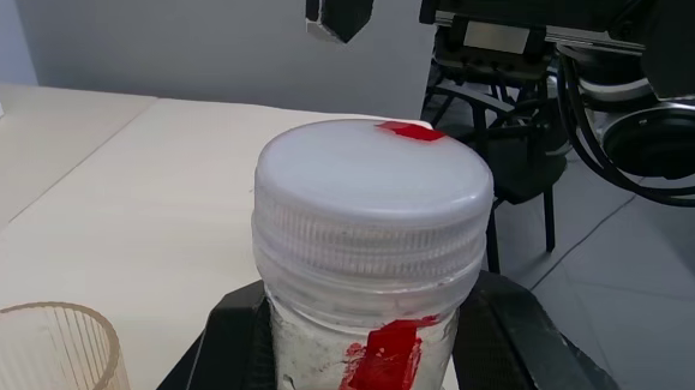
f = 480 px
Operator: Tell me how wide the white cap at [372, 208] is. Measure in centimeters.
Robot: Close to 3.3 centimeters.
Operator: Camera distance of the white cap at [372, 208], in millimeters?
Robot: Roughly 59 millimeters.
